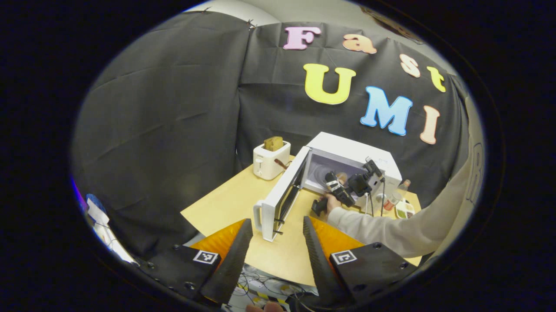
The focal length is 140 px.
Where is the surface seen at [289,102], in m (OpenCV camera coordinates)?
(0.077, -0.454, 0.900)

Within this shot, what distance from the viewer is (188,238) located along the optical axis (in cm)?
87.6

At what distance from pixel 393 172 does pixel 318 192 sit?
1.247 ft

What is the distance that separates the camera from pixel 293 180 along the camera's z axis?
40.9 centimetres

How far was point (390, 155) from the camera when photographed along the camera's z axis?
1.919 feet

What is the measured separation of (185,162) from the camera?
0.777 meters

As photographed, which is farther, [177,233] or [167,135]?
[177,233]

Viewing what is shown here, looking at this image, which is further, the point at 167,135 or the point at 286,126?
the point at 286,126

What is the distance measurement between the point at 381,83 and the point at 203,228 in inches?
53.35

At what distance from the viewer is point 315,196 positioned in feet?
2.128

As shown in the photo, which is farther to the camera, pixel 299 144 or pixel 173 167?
pixel 299 144

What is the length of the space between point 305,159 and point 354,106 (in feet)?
2.050

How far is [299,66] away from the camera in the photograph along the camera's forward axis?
0.746 meters

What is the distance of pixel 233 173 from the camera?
1.189 metres

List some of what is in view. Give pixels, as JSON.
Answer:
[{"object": "toaster", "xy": [271, 160]}]

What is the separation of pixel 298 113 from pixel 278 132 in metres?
0.223

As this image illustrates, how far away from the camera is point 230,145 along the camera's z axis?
3.512ft

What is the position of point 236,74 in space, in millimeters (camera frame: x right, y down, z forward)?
(-323, -745, 840)
